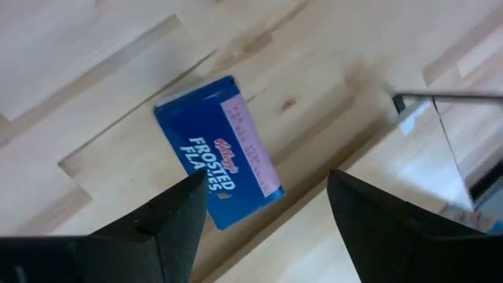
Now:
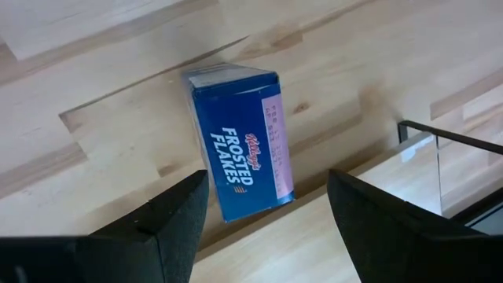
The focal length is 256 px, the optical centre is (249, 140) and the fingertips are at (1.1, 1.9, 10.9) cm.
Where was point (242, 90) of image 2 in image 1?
[200, 98]
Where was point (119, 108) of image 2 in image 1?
[111, 144]
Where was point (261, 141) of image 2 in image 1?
[232, 143]
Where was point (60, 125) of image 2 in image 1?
[60, 173]
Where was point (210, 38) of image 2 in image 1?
[181, 58]
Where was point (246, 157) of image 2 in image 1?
[221, 162]
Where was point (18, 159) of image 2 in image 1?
[28, 214]
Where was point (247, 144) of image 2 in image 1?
[218, 149]
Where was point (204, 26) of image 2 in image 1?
[173, 49]
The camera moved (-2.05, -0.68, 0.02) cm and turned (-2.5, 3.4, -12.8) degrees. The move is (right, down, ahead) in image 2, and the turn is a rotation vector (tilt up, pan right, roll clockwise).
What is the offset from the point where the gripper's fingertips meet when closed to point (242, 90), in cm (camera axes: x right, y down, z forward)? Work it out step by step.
Same point in image 1: (200, 98)
Lens distortion: small
Without the rotation = (200, 98) rotated by (2.5, -3.4, 12.8) degrees = (196, 74)
Disparity in x = 196 - 242 = -46 px
Pixels from centre = 196 - 249 = -53 px
Depth = (focal length · move right - pixels from centre · move ahead) / disparity = (256 · (-2.05) - (-53) · 0.02) / (-46) = (-524.8 - (-1.06)) / (-46) = -523.74 / (-46) = 11.4 cm
Right of the camera = (x - centre x) · depth / focal length = (242 - 249) · 11.4 / 256 = -0.3 cm
Down from the camera = (y - centre y) · depth / focal length = (90 - 140) · 11.4 / 256 = -2.2 cm
Offset = (right, down, depth) - fingertips = (-0.3, -2.2, 11.4) - (1.1, 1.9, 10.9) = (-1.4, -4.1, 0.5) cm
Between the fingers? no
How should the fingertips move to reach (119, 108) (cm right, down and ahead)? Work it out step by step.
Same point in image 1: (111, 144)
Lens distortion: small
Without the rotation = (111, 144) rotated by (2.5, -3.4, 12.8) degrees = (94, 99)
Disparity in x = 94 - 119 = -25 px
Pixels from centre = 94 - 249 = -155 px
Depth = (focal length · move right - pixels from centre · move ahead) / disparity = (256 · (-2.05) - (-155) · 0.02) / (-25) = (-524.8 - (-3.1)) / (-25) = -521.7 / (-25) = 20.9 cm
Right of the camera = (x - centre x) · depth / focal length = (119 - 249) · 20.9 / 256 = -10.6 cm
Down from the camera = (y - centre y) · depth / focal length = (108 - 140) · 20.9 / 256 = -2.6 cm
Offset = (right, down, depth) - fingertips = (-10.6, -2.6, 20.9) - (1.1, 1.9, 10.9) = (-11.7, -4.5, 10.0) cm
Between the fingers? no
